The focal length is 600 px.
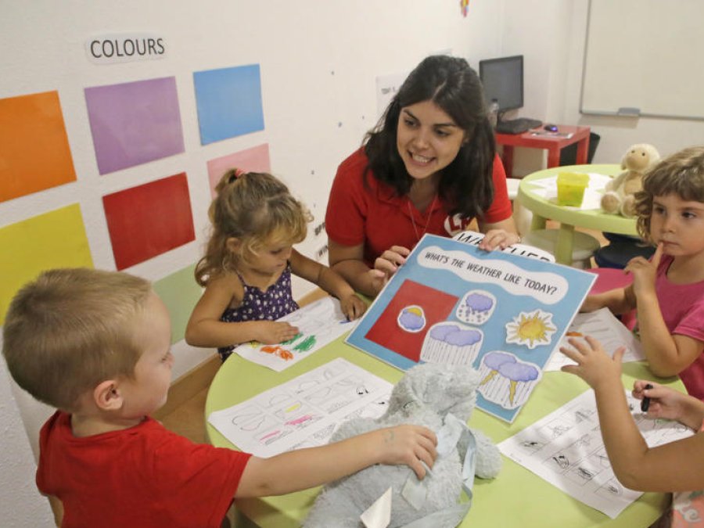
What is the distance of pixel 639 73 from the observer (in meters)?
4.46

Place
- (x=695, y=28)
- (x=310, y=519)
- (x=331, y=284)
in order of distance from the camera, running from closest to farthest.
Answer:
1. (x=310, y=519)
2. (x=331, y=284)
3. (x=695, y=28)

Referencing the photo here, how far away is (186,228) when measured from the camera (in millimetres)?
2184

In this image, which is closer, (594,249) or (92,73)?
(92,73)

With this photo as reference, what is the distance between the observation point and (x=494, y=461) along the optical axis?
0.85 metres

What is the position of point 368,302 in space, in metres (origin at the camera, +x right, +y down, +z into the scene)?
(0.04, 0.10, 1.50)

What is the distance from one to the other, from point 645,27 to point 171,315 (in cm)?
407

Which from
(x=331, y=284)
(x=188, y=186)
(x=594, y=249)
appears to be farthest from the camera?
(x=594, y=249)

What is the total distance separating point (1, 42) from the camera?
154 centimetres

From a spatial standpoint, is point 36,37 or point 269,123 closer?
point 36,37

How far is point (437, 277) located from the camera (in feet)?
4.14

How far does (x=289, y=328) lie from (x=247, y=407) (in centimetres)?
28

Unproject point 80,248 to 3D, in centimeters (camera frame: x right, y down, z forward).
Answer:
(-80, -5, 183)

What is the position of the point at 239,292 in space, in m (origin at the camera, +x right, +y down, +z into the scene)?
(-0.28, 0.07, 1.51)

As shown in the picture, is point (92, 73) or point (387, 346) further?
point (92, 73)

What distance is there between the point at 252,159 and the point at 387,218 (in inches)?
37.3

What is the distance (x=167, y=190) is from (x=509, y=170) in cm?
326

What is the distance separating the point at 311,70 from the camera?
104 inches

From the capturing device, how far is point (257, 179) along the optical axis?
5.01 ft

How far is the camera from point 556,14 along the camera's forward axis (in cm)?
436

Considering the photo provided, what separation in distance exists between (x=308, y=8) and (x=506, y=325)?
6.36 ft

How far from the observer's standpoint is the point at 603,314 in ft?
4.18

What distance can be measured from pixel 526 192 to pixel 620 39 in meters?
2.66
